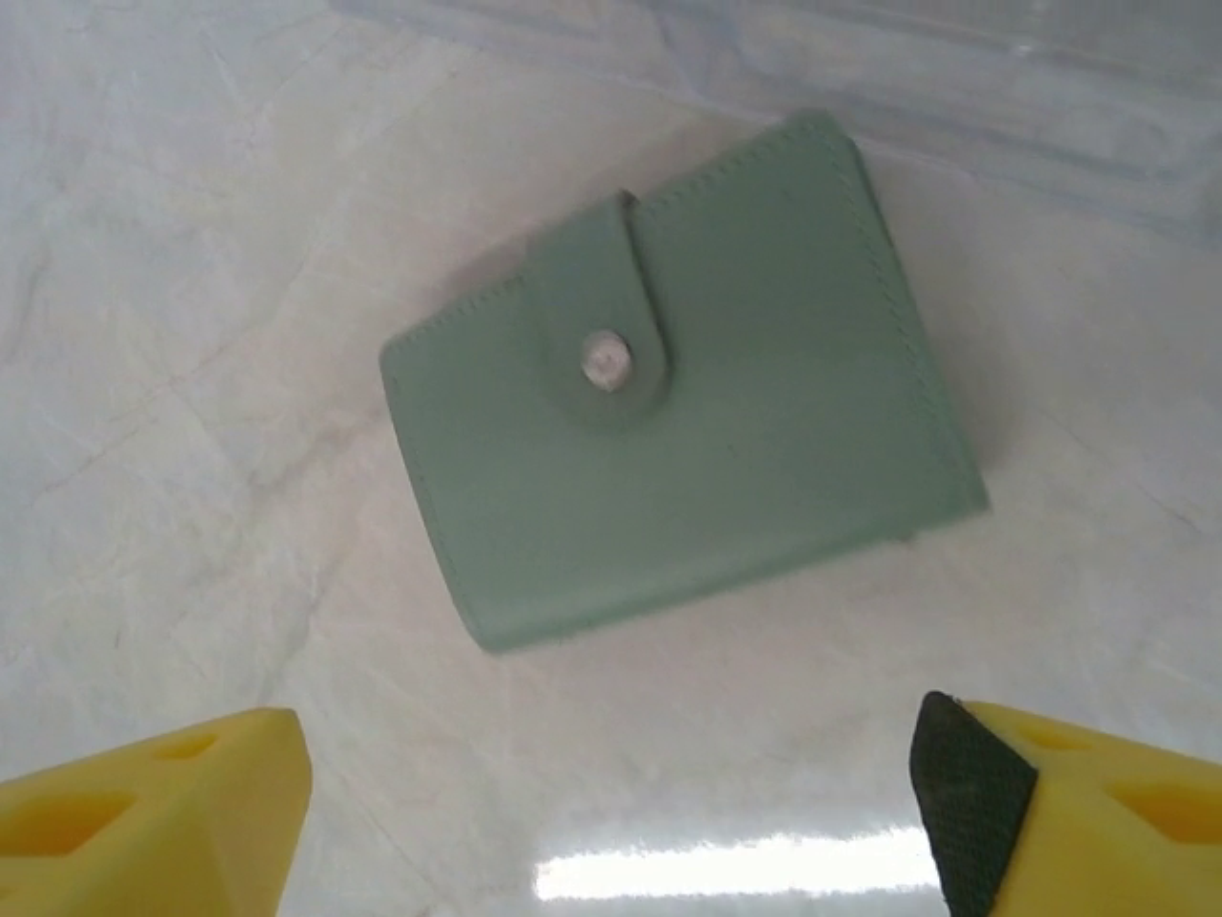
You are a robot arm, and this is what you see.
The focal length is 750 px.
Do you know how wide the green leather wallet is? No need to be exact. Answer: 11 cm
